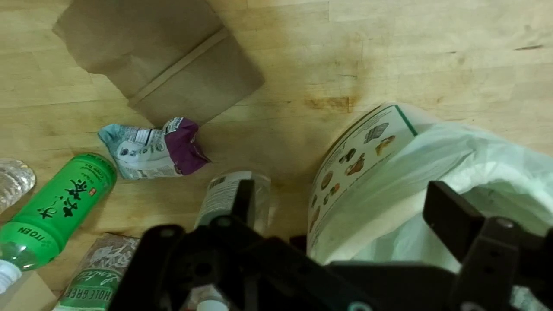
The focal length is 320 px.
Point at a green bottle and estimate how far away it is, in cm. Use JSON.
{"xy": [35, 234], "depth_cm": 34.5}
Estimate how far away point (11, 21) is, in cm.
37.3
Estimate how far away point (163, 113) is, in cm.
42.8
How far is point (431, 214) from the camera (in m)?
0.153
